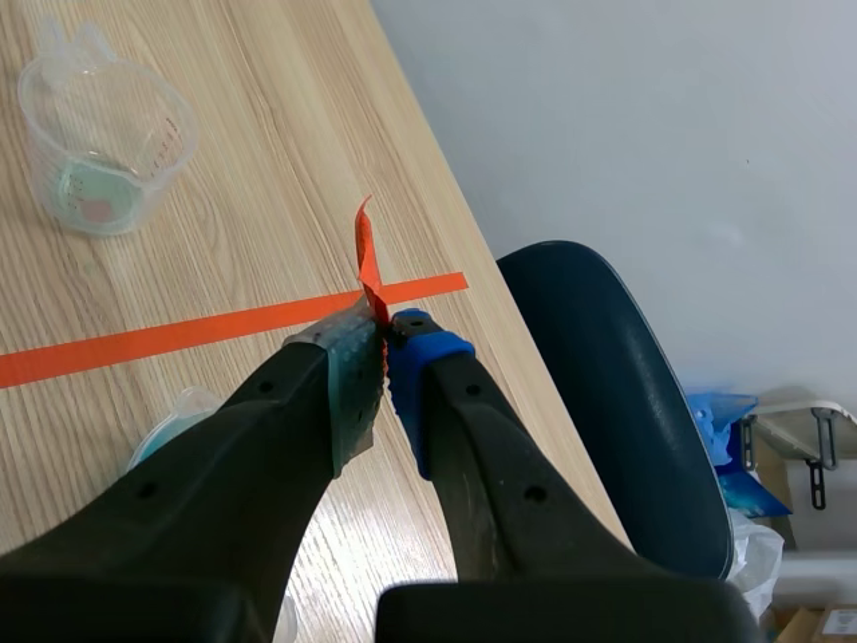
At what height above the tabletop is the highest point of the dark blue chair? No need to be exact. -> It reaches 68 millimetres.
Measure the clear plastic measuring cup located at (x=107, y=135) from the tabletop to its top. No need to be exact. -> It stands 88 millimetres high.
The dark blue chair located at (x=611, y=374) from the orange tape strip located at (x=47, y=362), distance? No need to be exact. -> It's about 523 millimetres.
